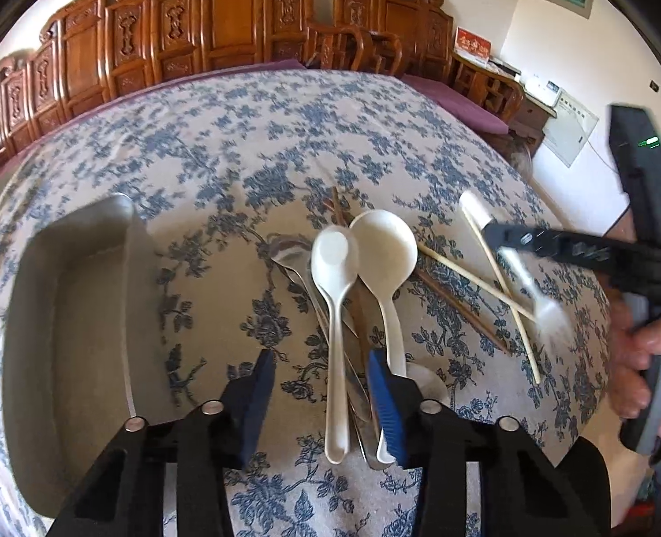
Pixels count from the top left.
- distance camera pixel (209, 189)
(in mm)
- Roughly 233 mm from the viewpoint.
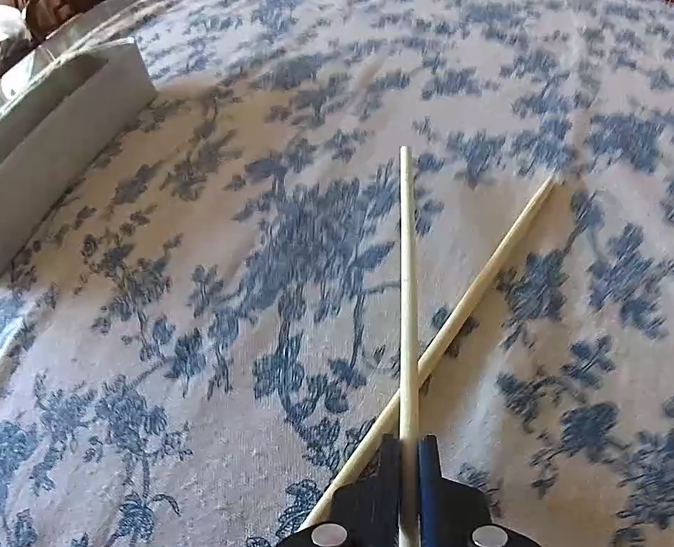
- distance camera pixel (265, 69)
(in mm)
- Roughly 312 mm from the viewpoint.
